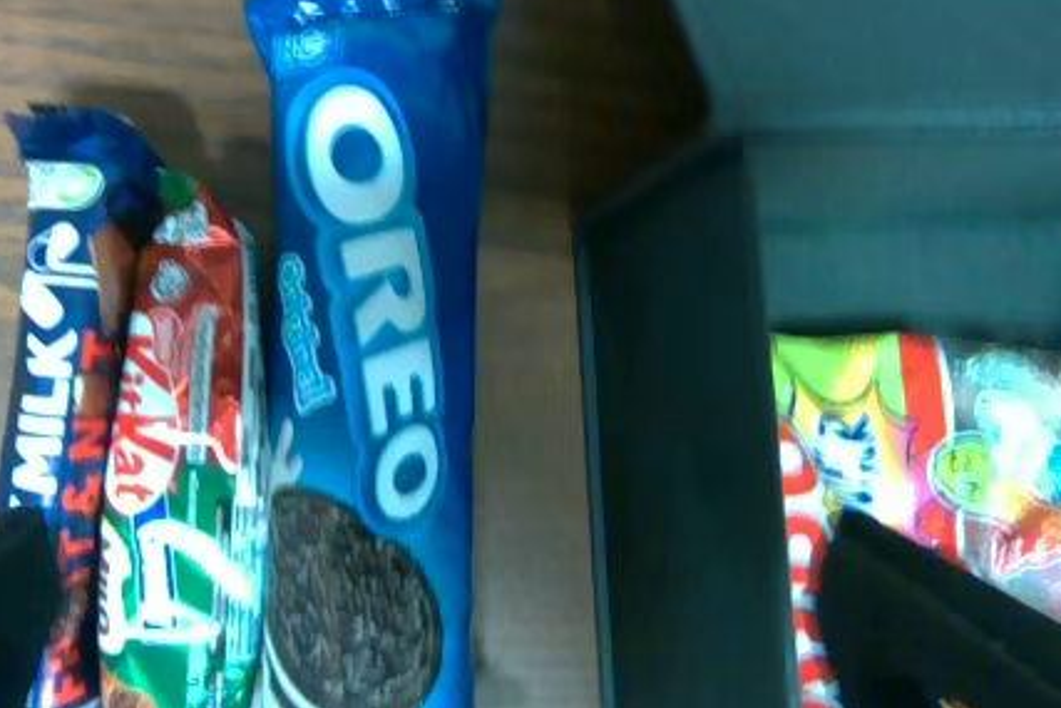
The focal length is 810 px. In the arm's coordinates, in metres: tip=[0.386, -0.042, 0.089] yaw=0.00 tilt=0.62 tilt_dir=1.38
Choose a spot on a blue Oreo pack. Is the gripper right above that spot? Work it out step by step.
Blue Oreo pack: pixel (378, 45)
Going straight down, the gripper lands at: (383, 489)
Offset right in the image ≈ -0.002 m
Offset up in the image ≈ 0.092 m
Image right, in the arm's axes = (cos(yaw), sin(yaw)) = (cos(0.00), sin(0.00)) = (1.000, 0.000)
Image up, in the arm's axes = (-sin(yaw), cos(yaw)) = (0.000, 1.000)
Move = offset right × image right + offset up × image up = -0.002 × (1.000, 0.000) + 0.092 × (0.000, 1.000) = (-0.002, 0.092) m
Target = tip + move = (0.386, -0.042) + (-0.002, 0.092) = (0.384, 0.050) m
Length of the move = √((-0.002)² + 0.092²) = 0.092 m
Lined up (within 0.02 m)? 0.092 ≥ 0.02, so no
